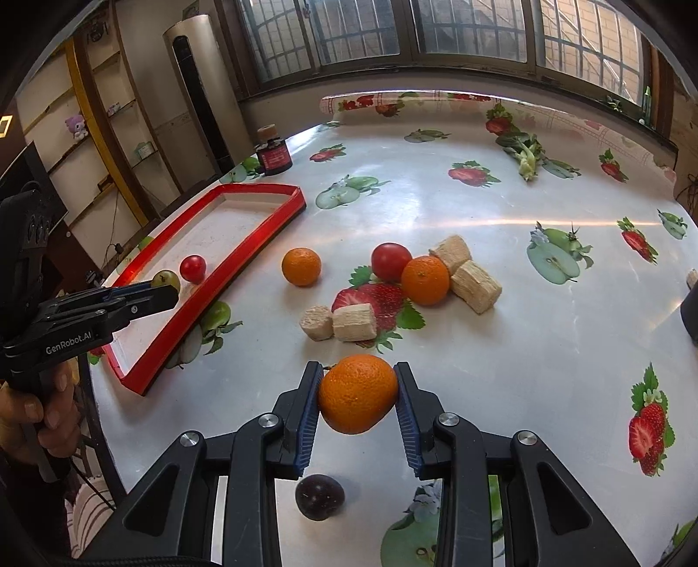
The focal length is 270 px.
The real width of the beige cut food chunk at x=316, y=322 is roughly 0.9 in.
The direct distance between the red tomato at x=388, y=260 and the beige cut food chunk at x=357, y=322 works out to 2.4 in.
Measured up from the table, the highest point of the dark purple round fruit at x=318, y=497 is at 0.9 in.
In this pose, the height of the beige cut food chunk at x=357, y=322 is 0.9 in.
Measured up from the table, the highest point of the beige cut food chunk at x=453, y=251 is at 1.1 in.
